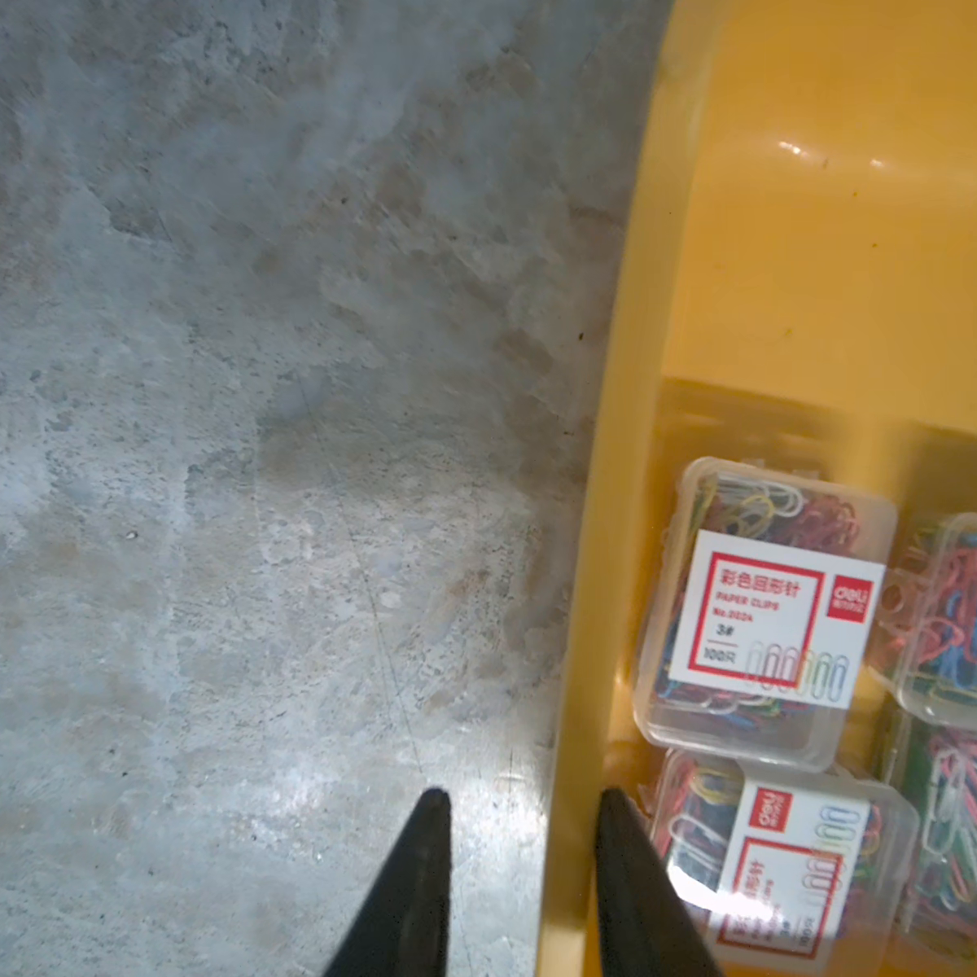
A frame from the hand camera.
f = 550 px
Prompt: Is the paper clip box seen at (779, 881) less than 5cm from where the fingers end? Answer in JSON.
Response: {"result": false}

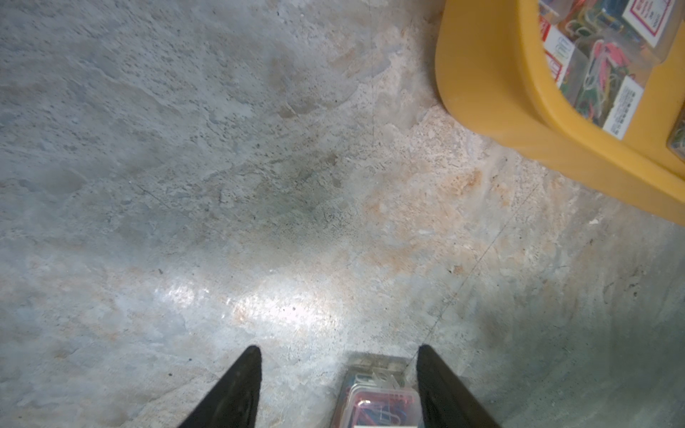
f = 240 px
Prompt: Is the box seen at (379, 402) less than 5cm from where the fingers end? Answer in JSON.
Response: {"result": false}

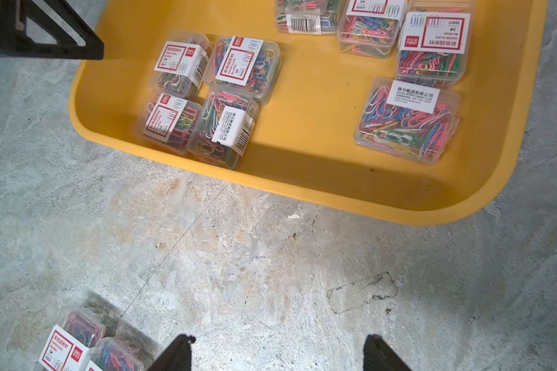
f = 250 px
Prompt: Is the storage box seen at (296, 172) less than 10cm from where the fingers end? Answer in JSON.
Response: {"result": false}

